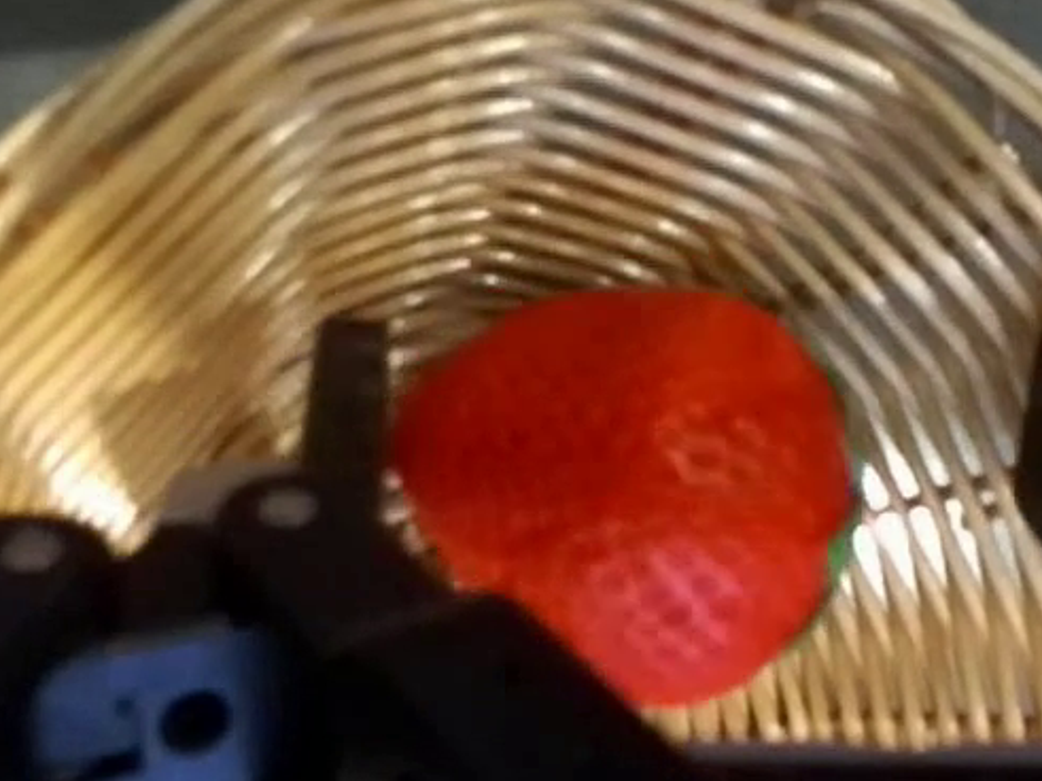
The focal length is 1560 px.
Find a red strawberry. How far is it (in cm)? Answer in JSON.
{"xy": [629, 476], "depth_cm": 15.1}
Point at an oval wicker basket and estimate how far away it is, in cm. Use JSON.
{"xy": [544, 94], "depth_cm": 16.7}
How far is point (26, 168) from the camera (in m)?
0.133
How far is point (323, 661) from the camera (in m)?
0.100
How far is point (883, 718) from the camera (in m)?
0.194
